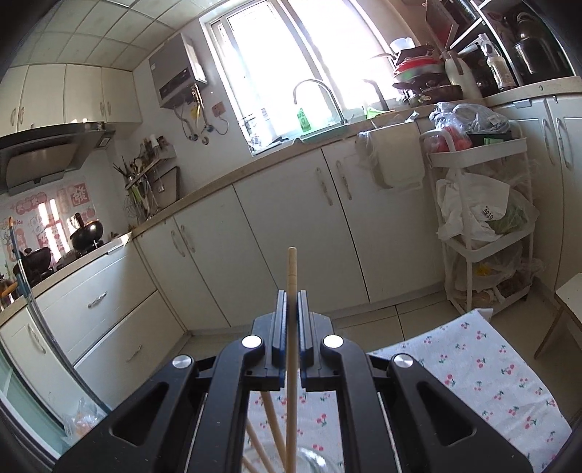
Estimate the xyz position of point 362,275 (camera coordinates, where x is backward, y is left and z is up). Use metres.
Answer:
(-0.878, -0.286, -0.131)

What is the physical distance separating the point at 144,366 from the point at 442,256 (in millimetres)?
1528

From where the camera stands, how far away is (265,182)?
32.29 inches

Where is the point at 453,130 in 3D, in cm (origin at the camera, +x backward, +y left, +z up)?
(-44.2, -44.6, 31.6)

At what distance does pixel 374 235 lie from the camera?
802 millimetres

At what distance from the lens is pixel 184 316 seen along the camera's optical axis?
1210mm

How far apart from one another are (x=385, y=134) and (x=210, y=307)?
3.686 feet

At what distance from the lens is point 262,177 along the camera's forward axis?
816mm

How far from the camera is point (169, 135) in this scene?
134.7 cm

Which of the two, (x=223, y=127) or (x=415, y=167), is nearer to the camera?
(x=415, y=167)

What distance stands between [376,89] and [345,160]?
0.634 metres

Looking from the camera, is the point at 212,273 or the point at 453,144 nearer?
the point at 453,144

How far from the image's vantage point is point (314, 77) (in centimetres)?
114.3

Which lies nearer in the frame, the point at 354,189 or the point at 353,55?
the point at 354,189

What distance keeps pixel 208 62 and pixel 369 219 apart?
5.063ft

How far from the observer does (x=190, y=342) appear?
1221 millimetres

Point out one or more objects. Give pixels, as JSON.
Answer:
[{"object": "white trolley", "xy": [479, 156]}]

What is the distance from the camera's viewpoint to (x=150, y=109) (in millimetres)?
1297
